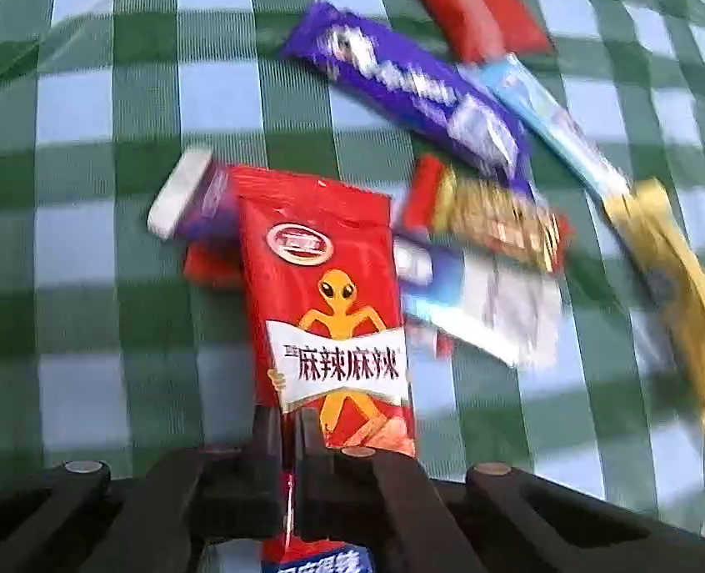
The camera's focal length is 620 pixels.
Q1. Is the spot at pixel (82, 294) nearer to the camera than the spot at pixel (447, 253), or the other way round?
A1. spot at pixel (82, 294)

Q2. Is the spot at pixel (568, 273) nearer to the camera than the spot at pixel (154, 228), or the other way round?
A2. spot at pixel (154, 228)

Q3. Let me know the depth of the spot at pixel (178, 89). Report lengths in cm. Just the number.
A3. 23

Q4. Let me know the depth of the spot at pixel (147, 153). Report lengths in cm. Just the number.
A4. 22

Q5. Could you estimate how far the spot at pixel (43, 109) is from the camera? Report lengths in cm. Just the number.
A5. 21

